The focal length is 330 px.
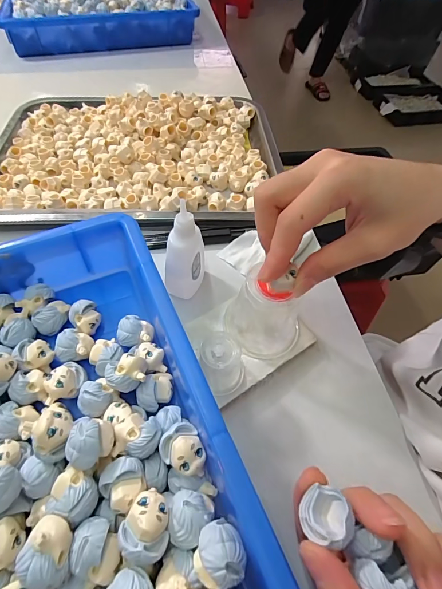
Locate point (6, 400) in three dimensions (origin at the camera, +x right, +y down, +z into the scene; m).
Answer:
(-0.146, 0.070, 0.223)

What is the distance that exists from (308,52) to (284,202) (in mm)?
2368

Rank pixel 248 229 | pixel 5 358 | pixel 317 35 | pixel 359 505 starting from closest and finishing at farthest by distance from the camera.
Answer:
pixel 359 505 < pixel 5 358 < pixel 248 229 < pixel 317 35

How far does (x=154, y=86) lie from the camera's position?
60.0cm

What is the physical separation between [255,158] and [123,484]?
1.168ft

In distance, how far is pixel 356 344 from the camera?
0.293 metres

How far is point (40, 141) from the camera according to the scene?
387 mm

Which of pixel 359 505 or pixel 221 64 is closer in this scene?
pixel 359 505

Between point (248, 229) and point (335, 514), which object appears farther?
point (248, 229)

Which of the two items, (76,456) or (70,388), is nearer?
(76,456)

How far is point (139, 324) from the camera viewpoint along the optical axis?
0.254 m

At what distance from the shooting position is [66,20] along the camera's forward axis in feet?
1.702

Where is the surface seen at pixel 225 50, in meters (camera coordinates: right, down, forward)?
(0.008, -0.491, 0.617)

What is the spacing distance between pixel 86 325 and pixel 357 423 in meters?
0.212

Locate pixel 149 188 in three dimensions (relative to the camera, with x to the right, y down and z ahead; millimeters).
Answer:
(-82, -122, 359)

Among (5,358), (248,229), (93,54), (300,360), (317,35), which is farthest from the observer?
(317,35)

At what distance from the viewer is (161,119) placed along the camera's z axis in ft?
1.308

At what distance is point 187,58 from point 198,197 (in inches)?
17.84

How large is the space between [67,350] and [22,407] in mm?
45

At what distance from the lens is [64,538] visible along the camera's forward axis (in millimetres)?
167

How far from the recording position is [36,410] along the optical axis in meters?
0.223

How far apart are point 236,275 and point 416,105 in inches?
90.04

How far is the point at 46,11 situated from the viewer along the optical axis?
541mm
